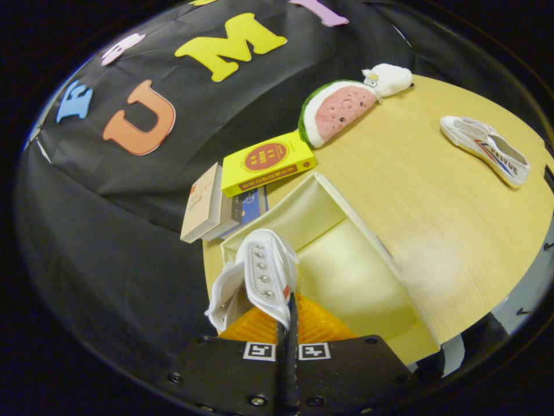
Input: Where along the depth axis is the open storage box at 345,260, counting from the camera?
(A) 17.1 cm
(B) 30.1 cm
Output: (B)
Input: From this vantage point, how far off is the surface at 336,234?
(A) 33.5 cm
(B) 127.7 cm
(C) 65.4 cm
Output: (A)
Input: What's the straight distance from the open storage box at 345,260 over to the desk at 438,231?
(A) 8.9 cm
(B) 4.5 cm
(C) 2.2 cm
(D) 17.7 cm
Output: (D)
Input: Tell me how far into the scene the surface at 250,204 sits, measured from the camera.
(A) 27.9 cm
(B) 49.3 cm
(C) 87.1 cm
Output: (B)
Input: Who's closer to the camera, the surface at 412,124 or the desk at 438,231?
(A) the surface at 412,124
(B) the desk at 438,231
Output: (B)
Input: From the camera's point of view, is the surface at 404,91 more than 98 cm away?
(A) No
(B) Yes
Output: (A)
